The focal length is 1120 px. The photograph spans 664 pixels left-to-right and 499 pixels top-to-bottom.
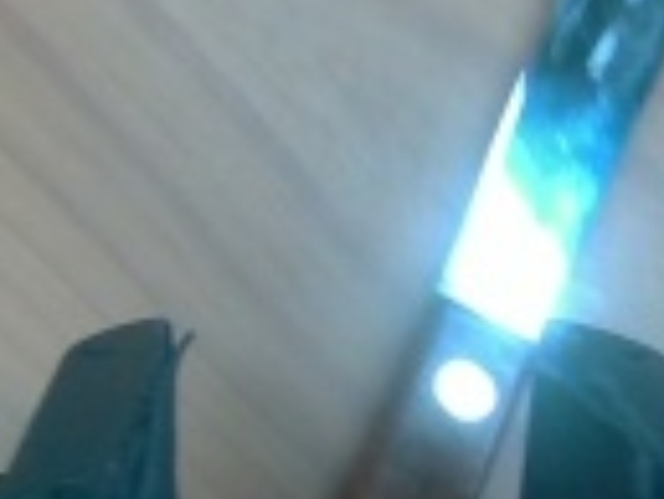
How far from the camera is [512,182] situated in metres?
0.137

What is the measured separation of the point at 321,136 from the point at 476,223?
0.070 ft

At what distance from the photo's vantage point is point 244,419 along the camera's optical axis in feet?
0.412

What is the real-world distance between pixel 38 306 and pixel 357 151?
4.2cm

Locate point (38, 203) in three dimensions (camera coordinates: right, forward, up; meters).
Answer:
(-0.035, 0.131, 0.005)

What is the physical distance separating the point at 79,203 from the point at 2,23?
0.025 m

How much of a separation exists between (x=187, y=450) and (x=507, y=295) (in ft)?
0.135

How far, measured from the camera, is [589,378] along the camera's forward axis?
9.2 centimetres

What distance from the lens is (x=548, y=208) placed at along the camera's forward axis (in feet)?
0.447

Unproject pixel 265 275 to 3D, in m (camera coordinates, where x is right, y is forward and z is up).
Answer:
(-0.008, 0.131, -0.003)

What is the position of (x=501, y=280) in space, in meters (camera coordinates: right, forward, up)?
(0.020, 0.133, -0.004)

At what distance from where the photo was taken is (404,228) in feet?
0.443

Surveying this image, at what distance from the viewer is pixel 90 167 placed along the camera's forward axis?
0.438 ft

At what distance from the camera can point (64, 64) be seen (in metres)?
0.138

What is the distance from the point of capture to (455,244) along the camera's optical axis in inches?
5.28

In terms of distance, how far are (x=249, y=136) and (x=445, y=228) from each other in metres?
0.026

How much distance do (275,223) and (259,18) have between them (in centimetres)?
2.7

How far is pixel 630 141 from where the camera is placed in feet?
0.467
